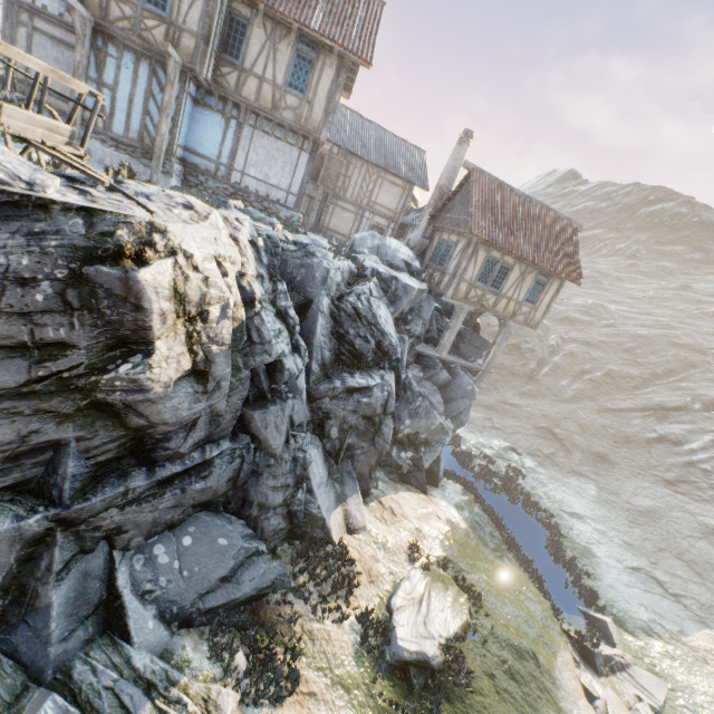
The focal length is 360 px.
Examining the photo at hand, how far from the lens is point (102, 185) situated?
5.55 metres

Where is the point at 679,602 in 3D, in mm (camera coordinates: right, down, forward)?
(15394, 11725, 17016)

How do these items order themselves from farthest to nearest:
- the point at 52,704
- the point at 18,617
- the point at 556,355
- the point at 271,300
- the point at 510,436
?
the point at 556,355 → the point at 510,436 → the point at 271,300 → the point at 18,617 → the point at 52,704

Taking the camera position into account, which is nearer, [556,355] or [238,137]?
[238,137]

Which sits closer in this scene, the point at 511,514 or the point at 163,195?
the point at 163,195

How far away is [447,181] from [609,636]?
21857mm

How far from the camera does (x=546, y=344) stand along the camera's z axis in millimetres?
42750

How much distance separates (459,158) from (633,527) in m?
24.1

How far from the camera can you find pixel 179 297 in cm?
573

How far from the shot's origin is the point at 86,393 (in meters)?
5.37

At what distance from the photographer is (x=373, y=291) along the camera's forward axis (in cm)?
1306

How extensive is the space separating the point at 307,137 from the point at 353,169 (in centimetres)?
1097

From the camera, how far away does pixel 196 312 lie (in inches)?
243

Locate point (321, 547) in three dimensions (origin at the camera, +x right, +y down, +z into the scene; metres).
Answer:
(-1.01, 5.47, 10.27)

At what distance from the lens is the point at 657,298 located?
6056 centimetres

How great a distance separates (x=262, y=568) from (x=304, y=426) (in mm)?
3512

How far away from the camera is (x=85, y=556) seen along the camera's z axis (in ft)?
20.6

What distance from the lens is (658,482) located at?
25.8m

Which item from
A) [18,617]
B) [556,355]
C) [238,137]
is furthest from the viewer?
[556,355]

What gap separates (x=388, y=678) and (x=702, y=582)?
66.2ft

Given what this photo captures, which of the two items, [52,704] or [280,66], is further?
[280,66]

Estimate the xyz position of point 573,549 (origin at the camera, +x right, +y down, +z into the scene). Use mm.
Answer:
(11558, 10251, 19016)

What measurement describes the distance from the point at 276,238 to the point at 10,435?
781 centimetres
